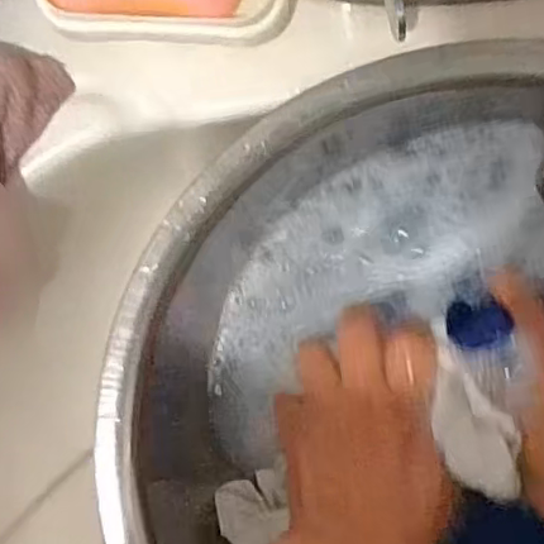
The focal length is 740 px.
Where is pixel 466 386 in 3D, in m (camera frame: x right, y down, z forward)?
(0.100, 0.059, 0.386)

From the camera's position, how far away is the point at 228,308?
44.3cm

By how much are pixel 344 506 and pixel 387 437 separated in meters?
0.041

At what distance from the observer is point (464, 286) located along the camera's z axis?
1.333 feet

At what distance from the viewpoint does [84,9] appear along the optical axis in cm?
33.5

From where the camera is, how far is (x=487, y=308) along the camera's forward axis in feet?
1.323

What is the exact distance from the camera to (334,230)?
42.8 centimetres

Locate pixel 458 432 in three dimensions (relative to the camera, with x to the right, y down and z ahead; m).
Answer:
(0.096, 0.082, 0.384)

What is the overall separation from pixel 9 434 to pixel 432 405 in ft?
0.794

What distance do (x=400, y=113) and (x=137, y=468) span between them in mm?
239

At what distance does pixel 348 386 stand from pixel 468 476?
0.075m

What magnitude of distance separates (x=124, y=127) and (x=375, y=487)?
227 millimetres

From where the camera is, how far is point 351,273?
42.7cm

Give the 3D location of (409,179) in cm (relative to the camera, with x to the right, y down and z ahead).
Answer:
(7.8, -5.3, 41.6)

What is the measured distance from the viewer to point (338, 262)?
42.9 cm

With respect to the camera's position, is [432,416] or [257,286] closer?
[432,416]

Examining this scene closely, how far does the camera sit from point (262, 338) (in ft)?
1.448

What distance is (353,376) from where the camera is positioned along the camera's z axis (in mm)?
405

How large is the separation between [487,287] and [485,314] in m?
0.015

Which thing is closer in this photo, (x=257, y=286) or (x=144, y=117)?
(x=144, y=117)
